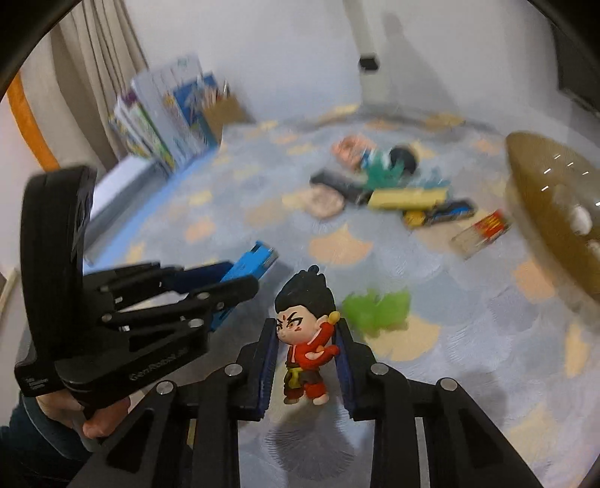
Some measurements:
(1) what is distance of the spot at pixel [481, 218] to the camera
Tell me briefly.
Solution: In this image, the depth of the spot at pixel [481, 218] is roughly 18.1 centimetres.
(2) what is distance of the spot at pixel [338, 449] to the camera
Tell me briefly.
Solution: In this image, the depth of the spot at pixel [338, 449] is roughly 10.6 centimetres.
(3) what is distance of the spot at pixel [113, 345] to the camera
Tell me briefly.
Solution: In this image, the depth of the spot at pixel [113, 345] is roughly 7.1 centimetres.
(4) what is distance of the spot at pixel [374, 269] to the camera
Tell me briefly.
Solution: In this image, the depth of the spot at pixel [374, 269] is roughly 18.2 centimetres.
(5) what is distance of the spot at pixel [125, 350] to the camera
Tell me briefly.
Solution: In this image, the depth of the spot at pixel [125, 350] is roughly 7.2 centimetres.
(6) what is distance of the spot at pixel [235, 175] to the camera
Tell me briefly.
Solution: In this image, the depth of the spot at pixel [235, 175] is roughly 36.2 centimetres.
